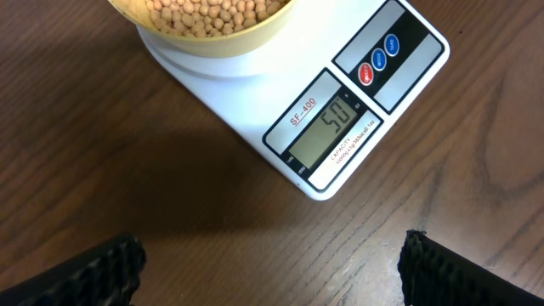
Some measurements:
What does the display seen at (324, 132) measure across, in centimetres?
1.8 centimetres.

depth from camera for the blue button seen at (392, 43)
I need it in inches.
7.5 inches.

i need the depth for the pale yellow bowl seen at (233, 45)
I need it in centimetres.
14.8 centimetres.

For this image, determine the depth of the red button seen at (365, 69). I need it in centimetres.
18.8 centimetres.

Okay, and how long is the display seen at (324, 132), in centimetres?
5.0 centimetres.

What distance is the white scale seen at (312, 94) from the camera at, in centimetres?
18.2 centimetres.

